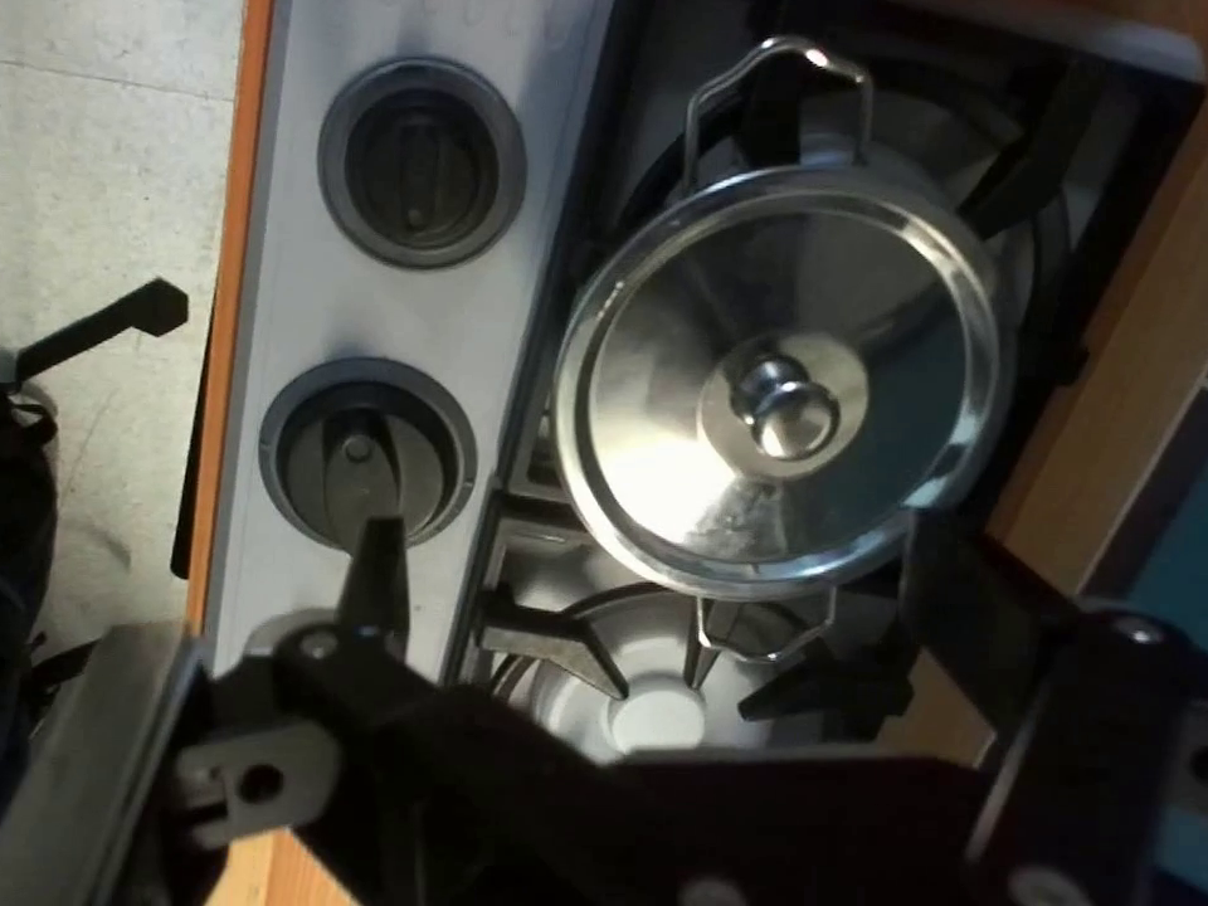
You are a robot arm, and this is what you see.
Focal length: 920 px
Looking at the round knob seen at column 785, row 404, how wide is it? about 2.2cm
